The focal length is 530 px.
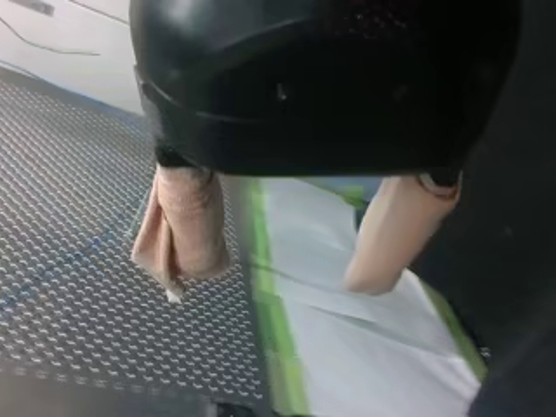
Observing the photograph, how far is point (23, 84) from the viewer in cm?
96.5

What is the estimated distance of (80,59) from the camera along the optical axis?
124.8 centimetres

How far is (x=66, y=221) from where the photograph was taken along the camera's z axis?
724mm

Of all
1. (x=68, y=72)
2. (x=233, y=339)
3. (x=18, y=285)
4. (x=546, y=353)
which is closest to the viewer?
(x=18, y=285)

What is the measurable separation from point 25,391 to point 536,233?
0.798 meters

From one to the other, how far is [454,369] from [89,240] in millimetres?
627

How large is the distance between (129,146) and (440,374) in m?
0.669

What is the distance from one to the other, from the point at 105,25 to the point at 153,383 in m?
0.950

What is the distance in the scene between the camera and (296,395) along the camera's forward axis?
67.1 cm

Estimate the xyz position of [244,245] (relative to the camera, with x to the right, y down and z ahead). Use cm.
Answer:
(-5.7, 6.3, 88.7)

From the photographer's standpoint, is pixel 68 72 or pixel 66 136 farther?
pixel 68 72

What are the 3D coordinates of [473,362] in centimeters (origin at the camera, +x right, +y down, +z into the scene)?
(34.7, 27.3, 94.1)

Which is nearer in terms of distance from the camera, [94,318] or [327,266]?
[94,318]

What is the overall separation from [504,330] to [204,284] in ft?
1.798

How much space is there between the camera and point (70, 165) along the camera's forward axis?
83.3 cm

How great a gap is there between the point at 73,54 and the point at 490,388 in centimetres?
112.6

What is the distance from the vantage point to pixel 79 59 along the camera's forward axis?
125.1 cm

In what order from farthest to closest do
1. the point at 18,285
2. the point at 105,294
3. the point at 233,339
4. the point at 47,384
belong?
the point at 233,339, the point at 105,294, the point at 18,285, the point at 47,384

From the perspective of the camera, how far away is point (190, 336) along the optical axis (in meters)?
0.663

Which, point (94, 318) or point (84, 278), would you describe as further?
point (84, 278)

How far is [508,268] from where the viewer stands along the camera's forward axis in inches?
37.12

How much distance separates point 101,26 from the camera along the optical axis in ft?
4.085

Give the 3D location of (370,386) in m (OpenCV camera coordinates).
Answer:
(0.133, 0.256, 0.755)
